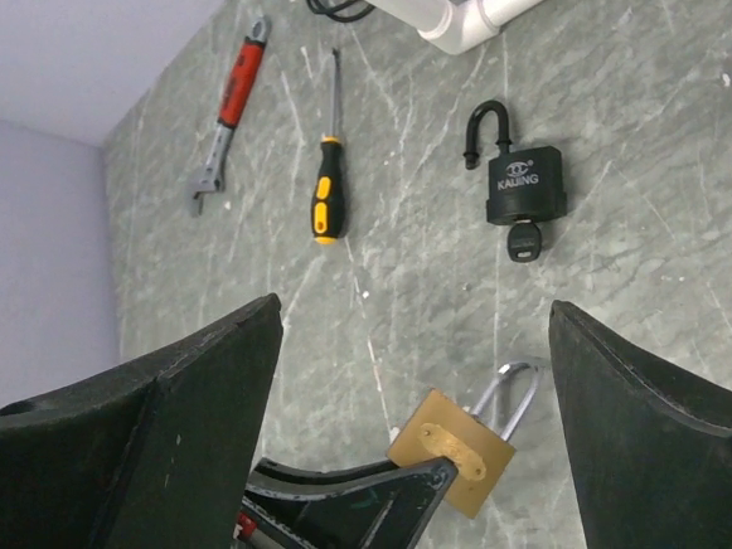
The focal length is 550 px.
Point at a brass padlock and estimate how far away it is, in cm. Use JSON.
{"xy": [444, 432], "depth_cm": 33.3}
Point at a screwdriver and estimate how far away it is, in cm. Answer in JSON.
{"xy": [328, 197], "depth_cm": 51.1}
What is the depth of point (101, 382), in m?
0.09
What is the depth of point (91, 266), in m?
0.85
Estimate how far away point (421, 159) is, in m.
0.47
